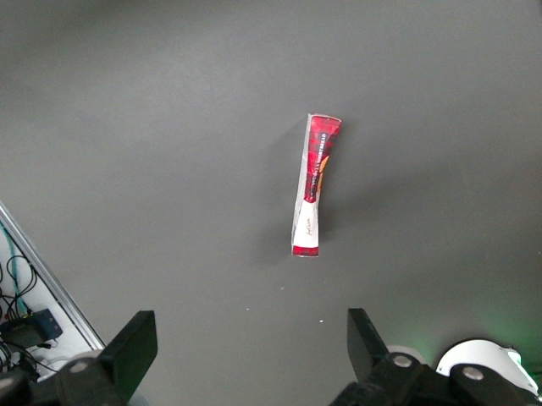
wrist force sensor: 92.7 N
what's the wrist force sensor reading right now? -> The wrist force sensor reads 92.7 N.
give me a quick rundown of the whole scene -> A slim red and white package lies on a plain grey surface, with black gripper parts showing along the bottom edge. On the left there's a metal rail with cables and a small black box beside it. A white rounded object with a green glow is at the lower right.
Which of point (191,390) and point (218,175) is the camera farther from? -> point (191,390)
Tell me which of point (340,265) and point (351,319) is more distant from the lens. -> point (340,265)
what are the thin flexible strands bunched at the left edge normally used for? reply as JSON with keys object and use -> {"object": "cables", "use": "carrying electrical power or signals between devices"}
Going by depth from the camera, is point (495,118) the nearer one relative to the red cookie box @ (315,186)? -> no
What's the spatial distance between the red cookie box @ (315,186) and point (150,211) (centimetres)? -> 31.2
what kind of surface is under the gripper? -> plain, smooth grey surface
